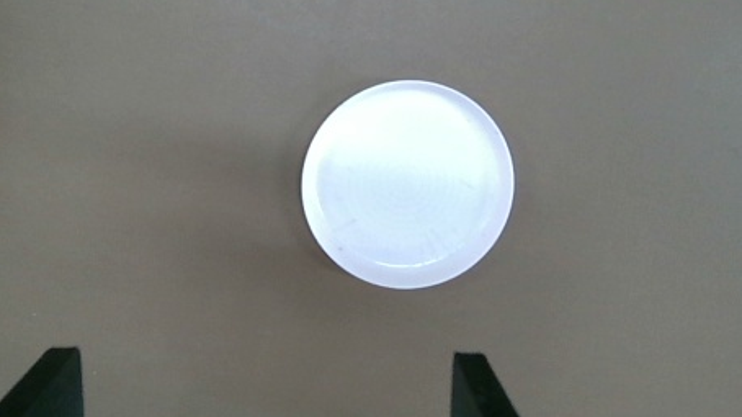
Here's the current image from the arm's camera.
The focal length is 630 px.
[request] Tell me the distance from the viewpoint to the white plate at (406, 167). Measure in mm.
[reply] 559 mm
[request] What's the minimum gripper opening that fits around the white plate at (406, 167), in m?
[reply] 0.186 m
